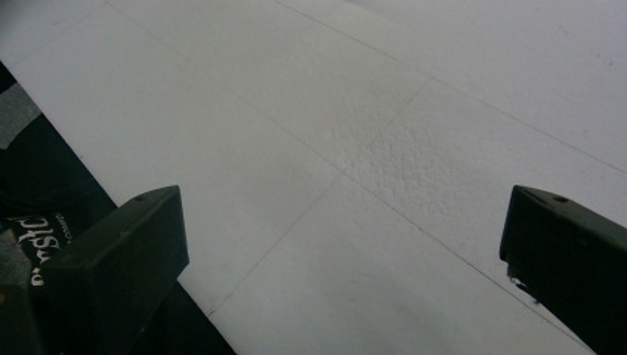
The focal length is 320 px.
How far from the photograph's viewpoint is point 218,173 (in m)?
0.207

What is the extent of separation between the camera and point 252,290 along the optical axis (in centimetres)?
17.1

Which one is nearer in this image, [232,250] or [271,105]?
[232,250]

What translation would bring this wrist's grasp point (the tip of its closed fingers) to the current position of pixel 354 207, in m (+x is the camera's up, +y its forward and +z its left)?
(-0.011, 0.071, -0.015)

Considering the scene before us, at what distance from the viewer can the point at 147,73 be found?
0.851 ft

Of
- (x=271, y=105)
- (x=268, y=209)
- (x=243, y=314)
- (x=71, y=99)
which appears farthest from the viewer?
(x=71, y=99)

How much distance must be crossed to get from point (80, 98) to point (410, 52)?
260 mm

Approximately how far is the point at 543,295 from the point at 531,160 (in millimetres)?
128

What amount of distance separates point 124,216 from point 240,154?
140 mm

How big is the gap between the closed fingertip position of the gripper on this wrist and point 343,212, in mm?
73

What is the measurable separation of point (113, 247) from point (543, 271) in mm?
98

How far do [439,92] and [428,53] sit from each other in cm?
3.5

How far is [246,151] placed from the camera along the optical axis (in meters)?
0.212

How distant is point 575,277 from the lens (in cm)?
7.0

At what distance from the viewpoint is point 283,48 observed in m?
0.250

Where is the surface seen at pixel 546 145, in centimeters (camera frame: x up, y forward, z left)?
(1.8, 18.4, -13.5)

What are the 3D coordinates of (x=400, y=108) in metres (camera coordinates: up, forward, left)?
(0.044, 0.209, -0.057)

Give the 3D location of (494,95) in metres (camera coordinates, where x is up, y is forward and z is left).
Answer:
(0.052, 0.204, -0.116)

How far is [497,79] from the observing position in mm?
209

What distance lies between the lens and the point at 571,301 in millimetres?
72

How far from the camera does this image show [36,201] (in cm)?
24.2

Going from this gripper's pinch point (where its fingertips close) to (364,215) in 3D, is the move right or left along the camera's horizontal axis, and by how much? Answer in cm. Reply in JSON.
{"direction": "right", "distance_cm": 2.0}

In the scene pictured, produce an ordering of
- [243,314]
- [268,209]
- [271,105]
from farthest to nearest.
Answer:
[271,105]
[268,209]
[243,314]

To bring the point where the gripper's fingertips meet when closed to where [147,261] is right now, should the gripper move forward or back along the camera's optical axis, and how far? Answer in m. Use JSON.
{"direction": "back", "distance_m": 0.039}

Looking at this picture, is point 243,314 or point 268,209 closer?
point 243,314

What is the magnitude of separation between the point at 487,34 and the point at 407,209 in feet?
0.483

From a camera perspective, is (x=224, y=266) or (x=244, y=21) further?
(x=244, y=21)
